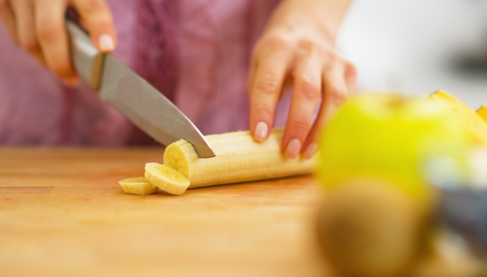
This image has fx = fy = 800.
[INFO] the blurred green apple @ (393, 143) overall length: 77 millimetres
[INFO] longest extent of the banana slice @ (166, 178): 31 millimetres
[INFO] the banana @ (235, 159) → the knife @ (131, 94) length: 97 millimetres
[INFO] the banana @ (235, 159) span across: 36 millimetres
[INFO] width (the knife @ (131, 94)): 30 millimetres
[INFO] deeper of the knife @ (131, 94) and the blurred green apple @ (393, 143): the knife
